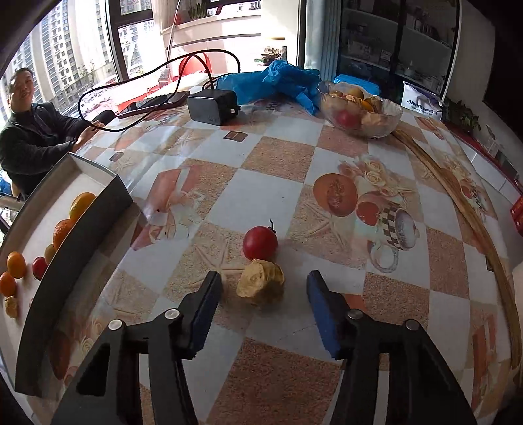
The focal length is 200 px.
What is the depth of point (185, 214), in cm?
15.5
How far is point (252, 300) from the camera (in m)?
0.100
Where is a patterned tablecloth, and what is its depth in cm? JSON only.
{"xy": [278, 183], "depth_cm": 17.3}
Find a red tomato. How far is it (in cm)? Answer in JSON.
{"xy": [260, 244], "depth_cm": 11.9}
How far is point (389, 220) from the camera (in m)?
0.149
